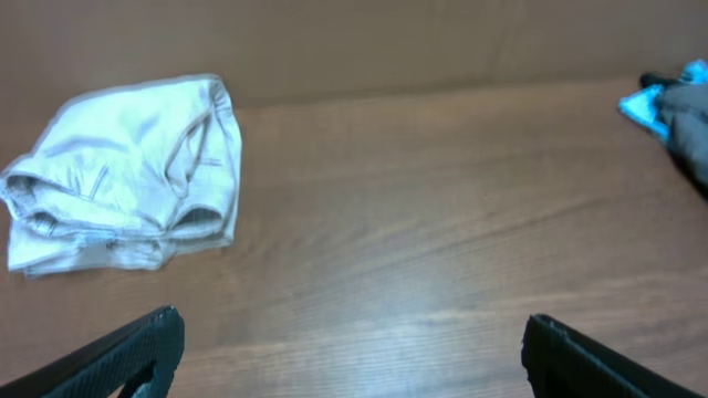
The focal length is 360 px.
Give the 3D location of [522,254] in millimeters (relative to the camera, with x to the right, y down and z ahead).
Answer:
(216, 71, 462)

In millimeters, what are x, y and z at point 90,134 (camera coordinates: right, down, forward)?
(-337, -84, 451)

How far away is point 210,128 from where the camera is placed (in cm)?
50.0

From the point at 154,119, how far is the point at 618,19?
738mm

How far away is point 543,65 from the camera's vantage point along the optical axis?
64.6cm

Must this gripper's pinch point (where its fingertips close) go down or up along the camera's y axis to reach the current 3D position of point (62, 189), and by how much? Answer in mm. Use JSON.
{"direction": "up", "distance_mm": 46}

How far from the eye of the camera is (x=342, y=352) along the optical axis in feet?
1.268

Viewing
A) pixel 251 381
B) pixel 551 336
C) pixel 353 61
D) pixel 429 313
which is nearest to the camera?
pixel 551 336

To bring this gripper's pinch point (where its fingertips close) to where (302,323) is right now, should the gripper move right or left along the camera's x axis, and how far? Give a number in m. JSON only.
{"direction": "left", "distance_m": 0.058}

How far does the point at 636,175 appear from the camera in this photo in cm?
54.7

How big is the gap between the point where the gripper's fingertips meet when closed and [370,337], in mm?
324

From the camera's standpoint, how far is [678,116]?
56.9cm

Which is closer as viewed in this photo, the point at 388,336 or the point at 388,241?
the point at 388,336

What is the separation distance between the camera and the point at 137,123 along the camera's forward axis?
0.465 metres

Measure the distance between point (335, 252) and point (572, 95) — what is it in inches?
20.66

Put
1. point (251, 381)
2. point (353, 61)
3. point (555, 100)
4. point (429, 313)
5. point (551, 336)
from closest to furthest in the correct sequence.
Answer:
point (551, 336) < point (251, 381) < point (429, 313) < point (353, 61) < point (555, 100)

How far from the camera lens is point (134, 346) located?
0.246ft

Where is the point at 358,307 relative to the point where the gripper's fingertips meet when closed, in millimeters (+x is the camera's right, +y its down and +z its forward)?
(5, 90, 318)

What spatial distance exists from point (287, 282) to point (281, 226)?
0.254 feet

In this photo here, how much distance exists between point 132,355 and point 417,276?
0.389 metres

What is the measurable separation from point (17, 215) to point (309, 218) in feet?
1.044

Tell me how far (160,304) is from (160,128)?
0.711 ft

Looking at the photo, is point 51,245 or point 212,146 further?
point 212,146

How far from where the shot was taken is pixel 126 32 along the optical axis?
452 mm

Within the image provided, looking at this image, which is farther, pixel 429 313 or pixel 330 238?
pixel 330 238

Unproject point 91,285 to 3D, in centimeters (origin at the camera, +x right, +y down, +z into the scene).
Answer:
(-30.5, 9.9, 41.1)

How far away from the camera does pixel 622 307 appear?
42.9cm
